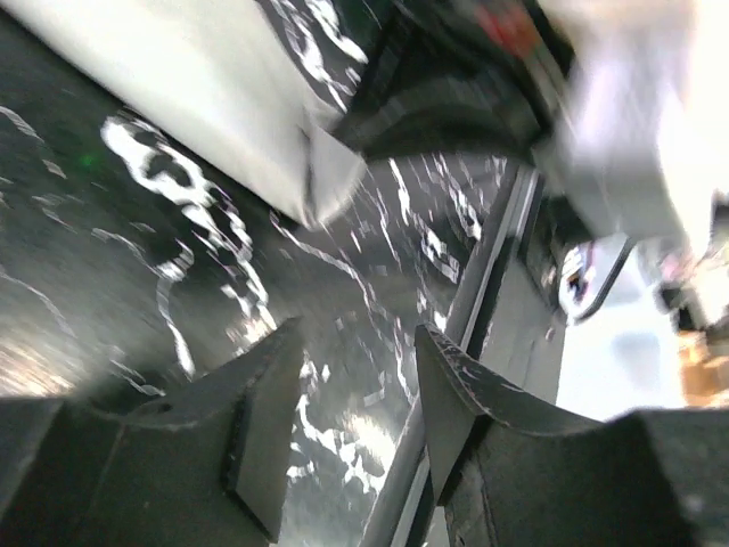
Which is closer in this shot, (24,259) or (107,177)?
(24,259)

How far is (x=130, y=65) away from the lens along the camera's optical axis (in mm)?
170

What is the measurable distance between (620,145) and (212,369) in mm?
155

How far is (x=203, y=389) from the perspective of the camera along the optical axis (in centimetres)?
8.7

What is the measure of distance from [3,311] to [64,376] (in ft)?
0.085

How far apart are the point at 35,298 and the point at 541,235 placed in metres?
0.419

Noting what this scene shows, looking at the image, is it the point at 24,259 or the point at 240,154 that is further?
the point at 240,154

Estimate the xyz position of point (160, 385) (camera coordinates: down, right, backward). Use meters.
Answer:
(0.039, -0.074, -0.159)

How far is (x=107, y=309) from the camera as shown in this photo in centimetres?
15.2

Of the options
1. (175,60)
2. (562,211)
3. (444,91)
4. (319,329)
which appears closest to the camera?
(444,91)

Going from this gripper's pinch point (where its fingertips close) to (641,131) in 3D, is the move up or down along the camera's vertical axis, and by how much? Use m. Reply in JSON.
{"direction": "up", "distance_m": 0.052}

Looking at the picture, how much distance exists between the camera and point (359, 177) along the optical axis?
0.886 ft

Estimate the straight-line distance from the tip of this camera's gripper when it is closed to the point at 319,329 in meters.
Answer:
0.074

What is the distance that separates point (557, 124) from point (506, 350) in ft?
0.782

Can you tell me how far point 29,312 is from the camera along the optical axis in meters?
0.136

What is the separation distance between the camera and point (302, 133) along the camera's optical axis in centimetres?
23.9

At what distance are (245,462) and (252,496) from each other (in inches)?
0.42

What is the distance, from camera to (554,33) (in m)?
0.127

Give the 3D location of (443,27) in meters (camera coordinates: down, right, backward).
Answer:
(-0.091, 0.028, -0.160)

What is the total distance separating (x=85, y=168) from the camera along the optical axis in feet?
0.516

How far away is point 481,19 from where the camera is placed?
0.451 feet

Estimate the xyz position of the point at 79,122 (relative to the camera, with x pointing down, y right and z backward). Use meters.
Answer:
(-0.056, -0.104, -0.159)

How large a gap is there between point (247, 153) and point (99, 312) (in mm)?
94

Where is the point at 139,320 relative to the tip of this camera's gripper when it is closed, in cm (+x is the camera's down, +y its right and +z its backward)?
(-0.4, -8.0, -1.0)

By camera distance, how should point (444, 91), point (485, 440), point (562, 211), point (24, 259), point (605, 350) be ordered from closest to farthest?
point (485, 440) < point (24, 259) < point (444, 91) < point (562, 211) < point (605, 350)

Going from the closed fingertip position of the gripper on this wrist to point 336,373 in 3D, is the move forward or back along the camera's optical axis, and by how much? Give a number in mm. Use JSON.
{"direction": "forward", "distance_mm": 72}

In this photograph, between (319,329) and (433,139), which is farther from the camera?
(319,329)
